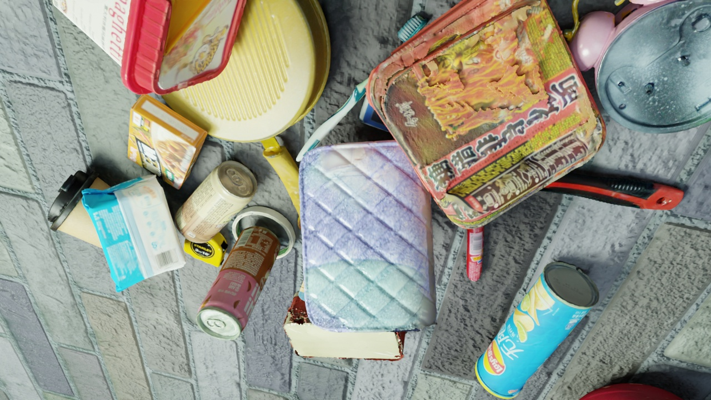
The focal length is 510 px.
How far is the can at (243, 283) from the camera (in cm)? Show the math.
Edge pixels: (266, 228), (211, 336)
Real span across the line of sight ~ 15.0 cm
Apparent span = sqrt((266 - 211)**2 + (336 - 228)**2) = 121 px
Depth = focal length * real span / apparent span = 510 * 15.0 / 121 = 63.2 cm
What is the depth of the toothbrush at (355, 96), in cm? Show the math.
Edge pixels: (423, 14), (299, 161)
Real span across the line of sight ~ 19.1 cm
Apparent span = sqrt((423 - 299)**2 + (161 - 14)**2) = 192 px
Depth = focal length * real span / apparent span = 510 * 19.1 / 192 = 50.7 cm
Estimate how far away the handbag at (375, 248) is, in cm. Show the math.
Edge pixels: (367, 142), (367, 332)
Real span across the line of sight ~ 19.7 cm
Apparent span = 332 - 142 = 190 px
Depth = focal length * real span / apparent span = 510 * 19.7 / 190 = 52.9 cm
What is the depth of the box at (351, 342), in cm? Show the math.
Edge pixels: (285, 318), (400, 359)
Real span across the line of sight ~ 17.6 cm
Apparent span = sqrt((400 - 285)**2 + (359 - 318)**2) = 122 px
Depth = focal length * real span / apparent span = 510 * 17.6 / 122 = 73.6 cm
